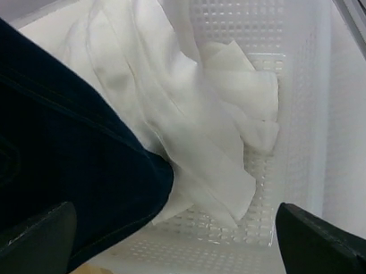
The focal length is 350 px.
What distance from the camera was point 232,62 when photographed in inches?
19.31

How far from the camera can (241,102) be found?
0.473m

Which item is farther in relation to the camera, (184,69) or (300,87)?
(300,87)

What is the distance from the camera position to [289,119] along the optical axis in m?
0.457

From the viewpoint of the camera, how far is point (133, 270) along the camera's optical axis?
353mm

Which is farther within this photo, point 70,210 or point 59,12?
point 59,12

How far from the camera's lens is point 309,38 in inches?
16.66

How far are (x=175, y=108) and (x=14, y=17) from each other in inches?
18.38

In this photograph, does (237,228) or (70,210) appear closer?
(70,210)

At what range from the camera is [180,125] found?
36.0 centimetres

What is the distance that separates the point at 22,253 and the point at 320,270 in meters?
0.086

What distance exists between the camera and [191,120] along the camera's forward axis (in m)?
0.358

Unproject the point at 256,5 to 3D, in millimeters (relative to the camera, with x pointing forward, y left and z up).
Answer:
(445, -90, 161)

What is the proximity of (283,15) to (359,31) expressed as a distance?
141 millimetres

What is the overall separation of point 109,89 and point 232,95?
6.71 inches

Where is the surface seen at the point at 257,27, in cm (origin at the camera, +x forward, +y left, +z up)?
(47.1, -9.7, 14.3)

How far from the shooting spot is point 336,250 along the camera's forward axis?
89mm
